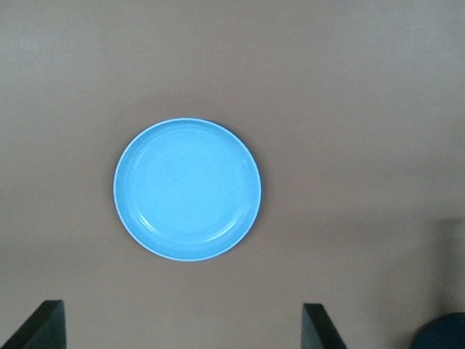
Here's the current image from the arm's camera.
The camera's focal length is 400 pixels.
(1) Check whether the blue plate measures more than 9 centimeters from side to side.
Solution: yes
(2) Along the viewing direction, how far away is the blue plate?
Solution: 56.2 centimeters
